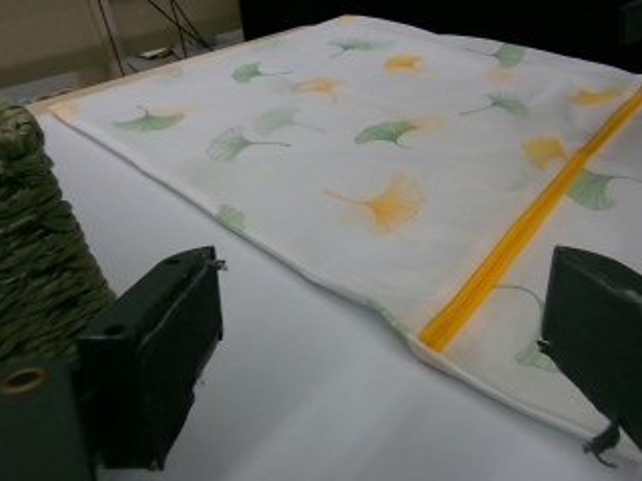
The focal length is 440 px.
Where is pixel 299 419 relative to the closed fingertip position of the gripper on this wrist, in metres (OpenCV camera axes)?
(-0.025, 0.064, 0.062)

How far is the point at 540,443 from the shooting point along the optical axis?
16.3cm

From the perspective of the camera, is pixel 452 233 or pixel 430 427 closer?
pixel 430 427

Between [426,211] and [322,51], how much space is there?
1.146 feet

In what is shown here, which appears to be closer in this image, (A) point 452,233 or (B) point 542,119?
(A) point 452,233

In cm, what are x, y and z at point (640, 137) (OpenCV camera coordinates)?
(26.1, -8.4, 33.6)

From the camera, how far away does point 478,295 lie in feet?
0.724

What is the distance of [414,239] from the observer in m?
0.258

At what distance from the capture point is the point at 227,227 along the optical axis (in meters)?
0.270

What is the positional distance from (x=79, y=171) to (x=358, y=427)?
276 millimetres

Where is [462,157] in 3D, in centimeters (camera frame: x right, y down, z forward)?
(11.1, -6.5, 33.5)

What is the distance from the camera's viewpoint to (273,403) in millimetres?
181

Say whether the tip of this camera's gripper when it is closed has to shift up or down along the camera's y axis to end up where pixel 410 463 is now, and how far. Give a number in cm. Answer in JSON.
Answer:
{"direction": "down", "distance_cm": 7.6}

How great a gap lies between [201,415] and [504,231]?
0.196 m

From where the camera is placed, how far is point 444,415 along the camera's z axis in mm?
173

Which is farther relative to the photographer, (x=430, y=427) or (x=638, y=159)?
(x=638, y=159)

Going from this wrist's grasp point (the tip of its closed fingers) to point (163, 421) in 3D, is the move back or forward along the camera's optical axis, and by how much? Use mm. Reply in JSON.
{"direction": "back", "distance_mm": 45}

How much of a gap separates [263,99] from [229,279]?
0.812 feet

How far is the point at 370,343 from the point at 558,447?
86mm

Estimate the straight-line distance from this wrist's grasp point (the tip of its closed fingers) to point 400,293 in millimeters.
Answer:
116

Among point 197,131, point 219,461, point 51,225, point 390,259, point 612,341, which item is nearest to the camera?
point 612,341

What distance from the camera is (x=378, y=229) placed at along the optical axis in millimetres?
266

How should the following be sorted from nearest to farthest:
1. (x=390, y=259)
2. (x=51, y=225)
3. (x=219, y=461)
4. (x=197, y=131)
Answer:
(x=51, y=225) < (x=219, y=461) < (x=390, y=259) < (x=197, y=131)

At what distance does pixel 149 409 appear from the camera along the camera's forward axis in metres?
0.064

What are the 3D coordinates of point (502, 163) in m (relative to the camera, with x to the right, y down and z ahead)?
(0.140, -0.060, 0.326)

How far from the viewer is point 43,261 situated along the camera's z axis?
0.386 feet
